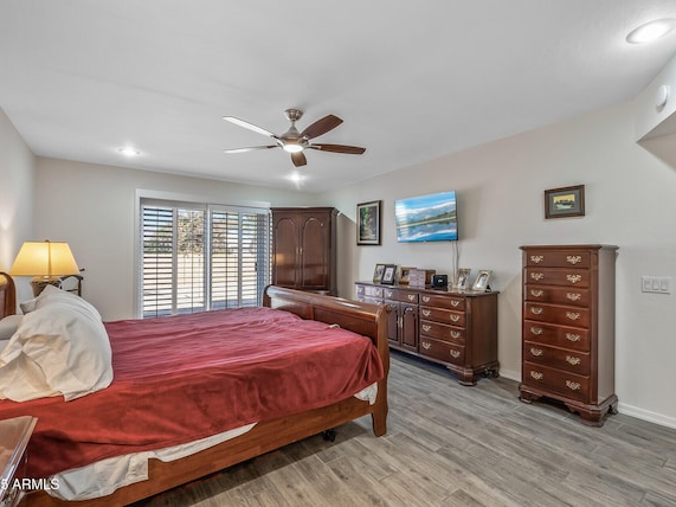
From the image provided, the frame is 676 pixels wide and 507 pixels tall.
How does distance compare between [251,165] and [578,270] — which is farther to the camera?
[251,165]

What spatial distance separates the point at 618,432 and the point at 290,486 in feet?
7.77

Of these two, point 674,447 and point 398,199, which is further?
point 398,199

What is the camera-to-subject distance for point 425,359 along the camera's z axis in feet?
12.7

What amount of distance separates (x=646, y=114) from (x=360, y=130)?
229cm

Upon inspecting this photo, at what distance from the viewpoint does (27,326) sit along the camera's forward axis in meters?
1.56

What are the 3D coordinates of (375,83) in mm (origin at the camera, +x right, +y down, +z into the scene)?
(280, -1230, 2463)

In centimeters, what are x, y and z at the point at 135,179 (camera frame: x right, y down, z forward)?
(-285, -105, 499)

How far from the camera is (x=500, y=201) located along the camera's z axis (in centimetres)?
364

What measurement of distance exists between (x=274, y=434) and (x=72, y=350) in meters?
1.14

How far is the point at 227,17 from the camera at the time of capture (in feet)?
5.95

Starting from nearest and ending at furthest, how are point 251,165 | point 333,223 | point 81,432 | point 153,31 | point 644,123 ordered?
point 81,432
point 153,31
point 644,123
point 251,165
point 333,223

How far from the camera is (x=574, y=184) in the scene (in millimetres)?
3039

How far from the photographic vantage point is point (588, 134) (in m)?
2.93

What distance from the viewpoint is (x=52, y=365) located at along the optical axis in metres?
1.55

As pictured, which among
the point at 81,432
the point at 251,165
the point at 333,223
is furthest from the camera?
the point at 333,223

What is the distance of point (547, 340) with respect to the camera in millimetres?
2824

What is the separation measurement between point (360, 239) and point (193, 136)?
293cm

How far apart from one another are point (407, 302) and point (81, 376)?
3.15 m

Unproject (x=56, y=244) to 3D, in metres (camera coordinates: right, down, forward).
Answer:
(-2.57, -0.08, 3.26)

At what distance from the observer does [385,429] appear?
99.3 inches

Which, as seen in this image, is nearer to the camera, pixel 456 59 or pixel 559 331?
pixel 456 59

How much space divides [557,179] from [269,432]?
3.26 meters
